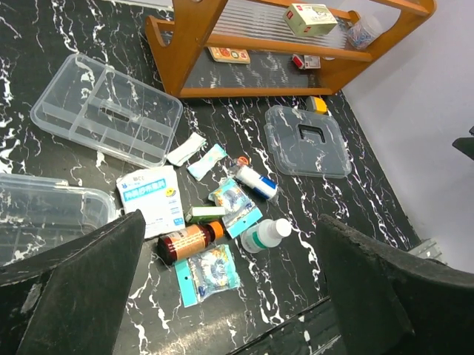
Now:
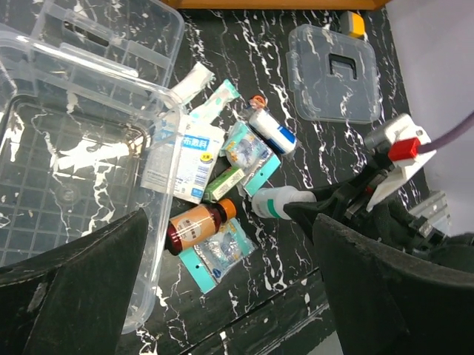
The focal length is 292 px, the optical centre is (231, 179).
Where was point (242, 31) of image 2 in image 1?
[227, 112]
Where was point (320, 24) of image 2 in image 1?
[289, 105]
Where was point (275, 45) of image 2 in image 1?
[254, 120]
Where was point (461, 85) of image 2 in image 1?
[417, 143]
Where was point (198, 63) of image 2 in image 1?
[194, 133]
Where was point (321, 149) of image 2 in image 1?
[303, 197]
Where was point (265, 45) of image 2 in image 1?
[246, 121]
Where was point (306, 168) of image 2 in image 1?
[290, 213]
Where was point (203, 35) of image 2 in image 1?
[197, 114]
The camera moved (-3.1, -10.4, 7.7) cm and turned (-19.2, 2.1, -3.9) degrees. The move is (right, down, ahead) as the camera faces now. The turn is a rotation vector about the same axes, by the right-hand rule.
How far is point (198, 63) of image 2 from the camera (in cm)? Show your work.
In image 1: (194, 133)
Lens distortion: small
With the camera's turn undone = (194, 133) rotated by (19.2, -2.1, 3.9) degrees = (185, 19)
Shift in y = 19 − 63 = -44 px
Pixels from centre = 19 − 179 = -160 px
Depth = (focal length × move down − pixels from centre × move ahead) / shift = (292 × (-10.4) − (-160) × 7.7) / (-44) = (-3036.8 − (-1232)) / (-44) = -1804.8 / (-44) = 41.0 cm
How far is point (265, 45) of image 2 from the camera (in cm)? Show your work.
In image 1: (246, 121)
Lens distortion: small
With the camera's turn undone = (246, 121) rotated by (19.2, -2.1, 3.9) degrees = (245, 9)
Shift in y = 9 − 45 = -36 px
Pixels from centre = 9 − 179 = -170 px
Depth = (focal length × move down − pixels from centre × move ahead) / shift = (292 × (-10.4) − (-170) × 7.7) / (-36) = (-3036.8 − (-1309)) / (-36) = -1727.8 / (-36) = 48.0 cm
